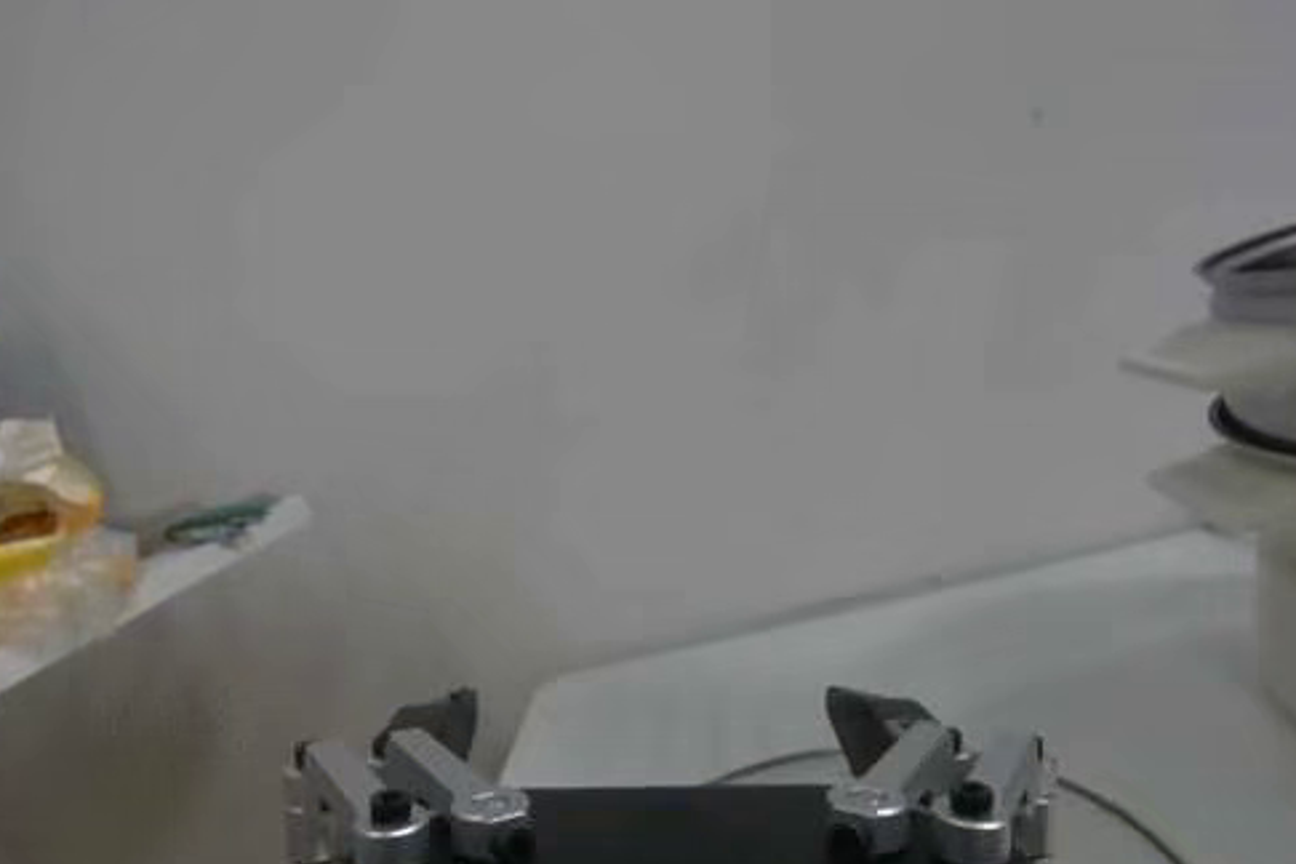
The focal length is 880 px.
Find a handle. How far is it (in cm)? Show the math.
Location: (1249, 500)
Endpoints: (1237, 534), (1261, 466)
Size in the image = √((1261 - 1237)² + (534 - 466)²) = 72 px
Physical size ≈ 3.1 cm
Depth = focal length × physical size / size in the image = 880 × 3.1 / 72 = 37.9 cm
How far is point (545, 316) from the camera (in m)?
0.686
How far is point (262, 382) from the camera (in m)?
0.727
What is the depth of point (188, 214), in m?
0.703
